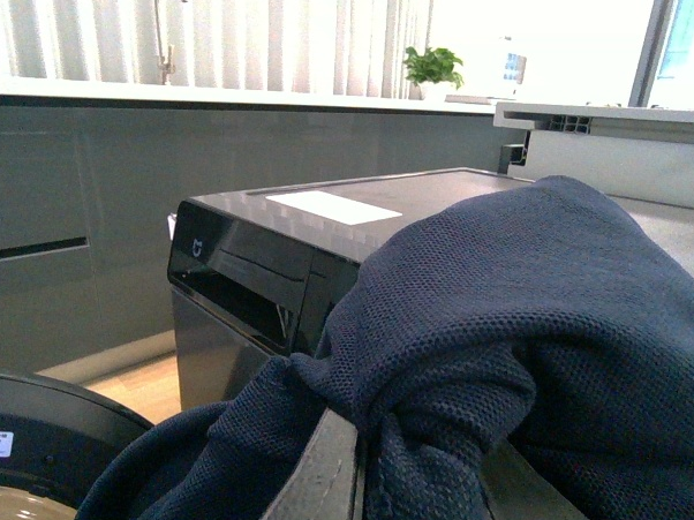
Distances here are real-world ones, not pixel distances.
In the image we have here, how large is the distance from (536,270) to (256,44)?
2161 mm

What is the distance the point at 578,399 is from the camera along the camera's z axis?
7.2cm

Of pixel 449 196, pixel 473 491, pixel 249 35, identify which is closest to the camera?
pixel 473 491

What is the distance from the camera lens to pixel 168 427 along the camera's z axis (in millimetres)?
123

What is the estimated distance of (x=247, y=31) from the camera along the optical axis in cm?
194.0

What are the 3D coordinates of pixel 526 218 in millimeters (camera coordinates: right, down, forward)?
(39, -9, 100)

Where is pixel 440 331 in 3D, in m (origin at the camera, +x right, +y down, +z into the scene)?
(0.014, 0.011, 0.068)

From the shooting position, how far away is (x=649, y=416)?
0.233 ft

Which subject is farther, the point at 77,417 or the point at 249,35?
the point at 249,35

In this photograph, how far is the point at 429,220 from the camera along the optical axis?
3.80 inches

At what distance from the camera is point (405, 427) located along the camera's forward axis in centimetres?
6.9

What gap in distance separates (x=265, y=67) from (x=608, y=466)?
2196 mm

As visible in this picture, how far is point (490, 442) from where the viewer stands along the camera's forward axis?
66 mm

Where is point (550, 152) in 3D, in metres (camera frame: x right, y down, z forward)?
(0.323, -0.170, 0.729)

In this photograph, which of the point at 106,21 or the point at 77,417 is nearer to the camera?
the point at 77,417

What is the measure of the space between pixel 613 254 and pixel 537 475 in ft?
0.167

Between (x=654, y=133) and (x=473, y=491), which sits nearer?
(x=473, y=491)

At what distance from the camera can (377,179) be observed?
64.4 centimetres

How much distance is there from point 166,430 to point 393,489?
8.3 cm

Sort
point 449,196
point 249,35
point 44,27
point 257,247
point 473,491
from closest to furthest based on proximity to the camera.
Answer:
point 473,491, point 257,247, point 449,196, point 44,27, point 249,35

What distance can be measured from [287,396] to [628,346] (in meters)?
0.062

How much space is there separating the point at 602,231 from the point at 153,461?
0.128 meters

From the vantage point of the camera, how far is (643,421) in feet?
0.234
